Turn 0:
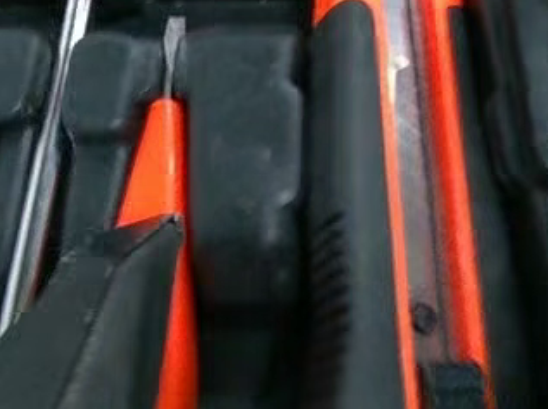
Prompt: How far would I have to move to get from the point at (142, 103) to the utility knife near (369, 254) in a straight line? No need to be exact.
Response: 0.05 m

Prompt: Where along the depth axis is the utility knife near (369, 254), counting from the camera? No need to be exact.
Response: 0.09 m

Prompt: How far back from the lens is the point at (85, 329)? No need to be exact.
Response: 0.07 m

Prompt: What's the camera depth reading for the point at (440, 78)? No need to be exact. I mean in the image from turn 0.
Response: 0.11 m

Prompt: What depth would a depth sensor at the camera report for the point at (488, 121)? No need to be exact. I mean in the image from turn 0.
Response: 0.11 m

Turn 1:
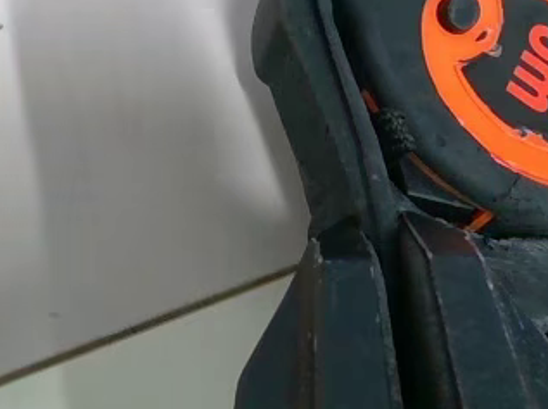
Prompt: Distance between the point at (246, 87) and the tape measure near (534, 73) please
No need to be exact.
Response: 0.06 m

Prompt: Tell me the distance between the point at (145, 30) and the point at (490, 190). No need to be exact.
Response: 0.08 m

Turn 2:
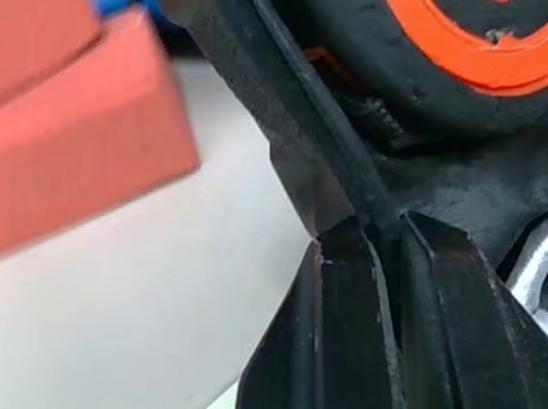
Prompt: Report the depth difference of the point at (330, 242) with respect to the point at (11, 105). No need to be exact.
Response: -0.18 m

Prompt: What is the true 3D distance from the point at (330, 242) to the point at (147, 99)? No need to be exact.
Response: 0.19 m

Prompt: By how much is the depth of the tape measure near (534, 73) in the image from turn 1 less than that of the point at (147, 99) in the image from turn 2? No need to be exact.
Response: 0.15 m

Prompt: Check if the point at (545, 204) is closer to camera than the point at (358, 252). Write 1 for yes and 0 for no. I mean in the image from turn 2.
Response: 0

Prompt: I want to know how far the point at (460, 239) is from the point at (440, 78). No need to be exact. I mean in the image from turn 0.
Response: 0.03 m

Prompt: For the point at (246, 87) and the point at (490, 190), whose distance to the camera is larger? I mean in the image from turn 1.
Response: the point at (246, 87)

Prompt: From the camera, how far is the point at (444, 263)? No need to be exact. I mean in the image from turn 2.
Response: 0.08 m

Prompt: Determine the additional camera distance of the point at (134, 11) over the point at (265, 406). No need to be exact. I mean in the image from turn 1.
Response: 0.08 m

